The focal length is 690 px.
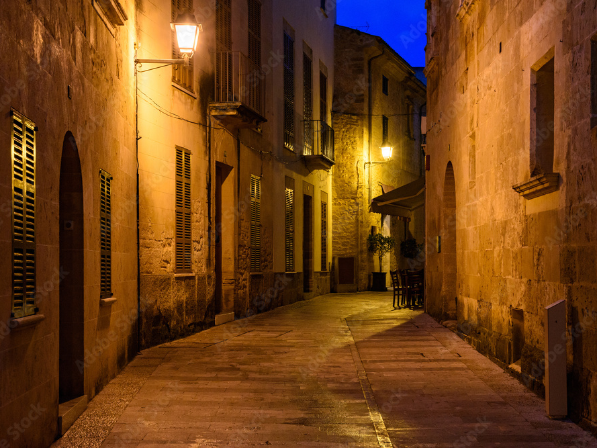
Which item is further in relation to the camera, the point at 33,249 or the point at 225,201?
the point at 225,201

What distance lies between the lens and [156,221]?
36.2 ft

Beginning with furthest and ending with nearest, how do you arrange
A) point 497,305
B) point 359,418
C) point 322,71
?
1. point 322,71
2. point 497,305
3. point 359,418

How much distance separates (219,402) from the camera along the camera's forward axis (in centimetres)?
697

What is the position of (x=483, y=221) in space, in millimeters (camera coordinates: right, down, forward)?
(2697, -39, 10049)

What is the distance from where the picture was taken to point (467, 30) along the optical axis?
11198 mm

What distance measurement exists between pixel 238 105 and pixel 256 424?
855 cm

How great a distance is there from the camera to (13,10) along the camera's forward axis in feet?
15.0

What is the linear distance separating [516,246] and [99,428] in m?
5.20

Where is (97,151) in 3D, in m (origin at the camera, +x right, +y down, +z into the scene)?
(-2.20, -0.80, 7.48)

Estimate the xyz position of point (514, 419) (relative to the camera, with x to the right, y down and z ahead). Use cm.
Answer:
(196, 178, 628)

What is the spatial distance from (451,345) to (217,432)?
5919mm

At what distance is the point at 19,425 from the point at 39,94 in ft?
8.06

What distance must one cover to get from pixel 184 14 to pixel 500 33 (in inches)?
173

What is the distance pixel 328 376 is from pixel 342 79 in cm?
1917

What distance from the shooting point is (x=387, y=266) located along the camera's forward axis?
27890mm

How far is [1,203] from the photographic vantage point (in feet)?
14.3

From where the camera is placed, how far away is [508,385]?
783 centimetres

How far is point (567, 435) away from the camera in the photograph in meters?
5.73

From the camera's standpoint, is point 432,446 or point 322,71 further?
point 322,71

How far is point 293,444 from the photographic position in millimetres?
5520

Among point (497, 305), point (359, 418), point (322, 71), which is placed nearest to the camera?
point (359, 418)

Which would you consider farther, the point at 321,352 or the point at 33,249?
the point at 321,352
